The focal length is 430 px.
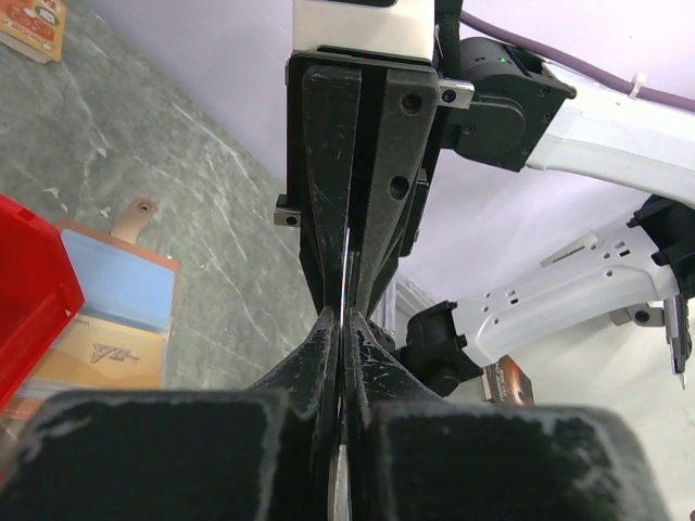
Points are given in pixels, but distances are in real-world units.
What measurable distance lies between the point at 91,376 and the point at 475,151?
28.7cm

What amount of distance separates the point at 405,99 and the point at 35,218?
223 millimetres

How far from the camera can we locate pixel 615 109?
0.855ft

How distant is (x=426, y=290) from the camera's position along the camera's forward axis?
0.830 m

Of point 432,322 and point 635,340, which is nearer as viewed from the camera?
point 432,322

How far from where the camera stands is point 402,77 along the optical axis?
0.529ft

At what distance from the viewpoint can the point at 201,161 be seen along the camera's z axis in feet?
1.701

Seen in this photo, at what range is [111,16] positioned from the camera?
535 millimetres

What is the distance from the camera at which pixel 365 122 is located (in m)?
0.171

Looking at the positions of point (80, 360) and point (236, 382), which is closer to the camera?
point (80, 360)

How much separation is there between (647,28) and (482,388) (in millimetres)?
611

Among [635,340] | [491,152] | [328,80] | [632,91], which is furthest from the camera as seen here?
[635,340]

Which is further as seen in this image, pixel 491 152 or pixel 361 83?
pixel 491 152

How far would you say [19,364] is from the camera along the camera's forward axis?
0.241 m

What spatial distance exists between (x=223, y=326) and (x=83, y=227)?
0.149 m

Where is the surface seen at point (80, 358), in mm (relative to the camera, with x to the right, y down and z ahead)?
(-180, 65, 285)

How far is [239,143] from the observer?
60.3 centimetres

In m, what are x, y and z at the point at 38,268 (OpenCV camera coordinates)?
(-0.191, 0.003, 0.261)

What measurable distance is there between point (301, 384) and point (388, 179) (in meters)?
0.111

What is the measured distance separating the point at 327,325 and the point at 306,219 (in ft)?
0.314

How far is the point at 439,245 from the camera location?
759mm

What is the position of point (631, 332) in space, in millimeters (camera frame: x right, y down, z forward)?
(709, 172, 1046)

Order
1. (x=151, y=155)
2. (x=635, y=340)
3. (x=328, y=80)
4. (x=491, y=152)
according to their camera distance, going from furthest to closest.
(x=635, y=340), (x=151, y=155), (x=491, y=152), (x=328, y=80)
